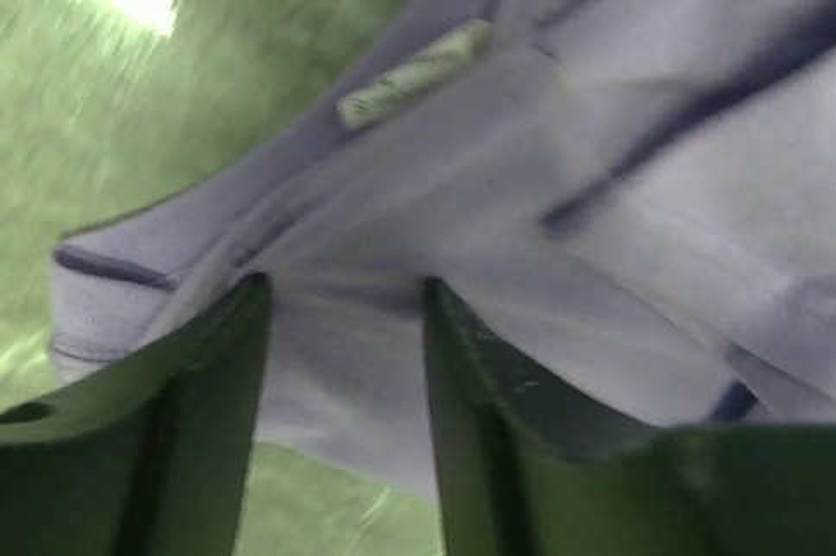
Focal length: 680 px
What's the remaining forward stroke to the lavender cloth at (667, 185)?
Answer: roughly 1.5 cm
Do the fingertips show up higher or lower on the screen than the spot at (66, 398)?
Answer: higher
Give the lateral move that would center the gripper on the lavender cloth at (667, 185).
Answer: 6.9 cm to the right
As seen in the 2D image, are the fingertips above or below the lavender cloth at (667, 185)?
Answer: below
